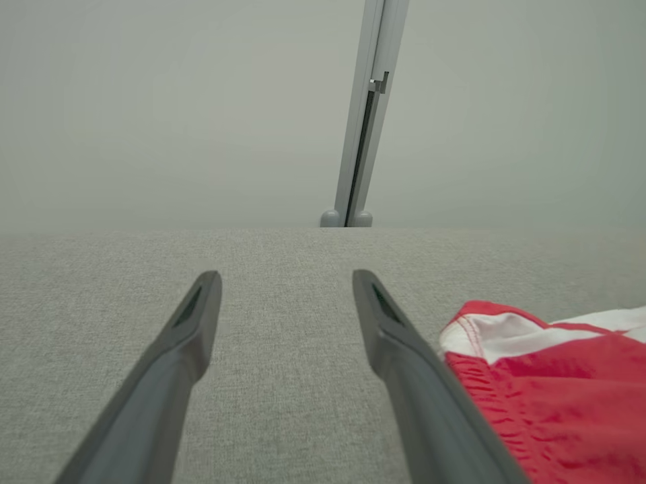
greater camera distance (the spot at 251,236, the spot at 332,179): the spot at 332,179
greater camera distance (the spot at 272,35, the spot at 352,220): the spot at 352,220
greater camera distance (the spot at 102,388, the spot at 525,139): the spot at 525,139
